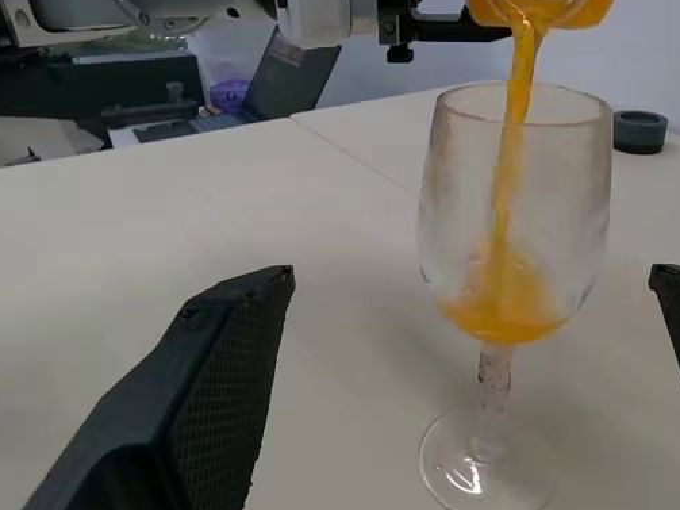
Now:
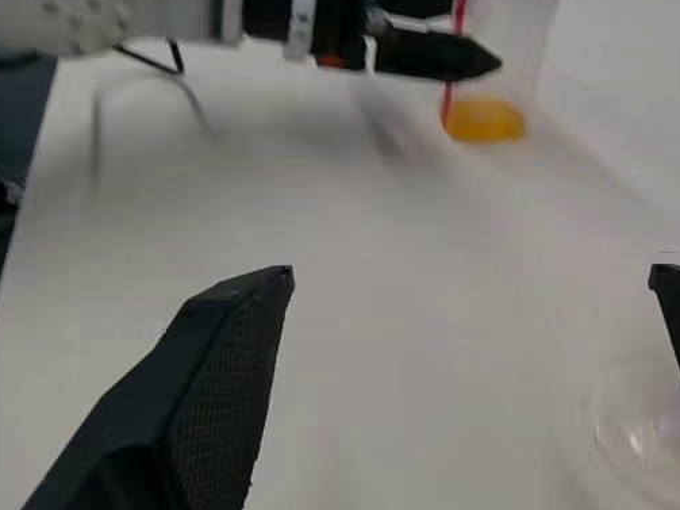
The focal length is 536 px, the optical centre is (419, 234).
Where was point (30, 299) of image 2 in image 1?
out of view
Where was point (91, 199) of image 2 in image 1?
out of view
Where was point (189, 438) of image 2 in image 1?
on the gripper
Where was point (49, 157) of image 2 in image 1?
out of view
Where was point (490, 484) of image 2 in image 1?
out of view
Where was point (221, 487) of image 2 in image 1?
on the gripper
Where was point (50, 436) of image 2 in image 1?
out of view
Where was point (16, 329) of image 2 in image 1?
out of view
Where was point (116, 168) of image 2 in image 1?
out of view
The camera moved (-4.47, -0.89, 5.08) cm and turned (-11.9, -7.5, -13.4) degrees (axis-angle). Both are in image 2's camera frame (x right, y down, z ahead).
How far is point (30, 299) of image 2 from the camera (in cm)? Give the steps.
In image 1: out of view, so can't triangulate
Estimated depth ≈ 22.6 cm
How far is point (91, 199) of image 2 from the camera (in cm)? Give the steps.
In image 1: out of view, so can't triangulate
Estimated depth ≈ 27.4 cm
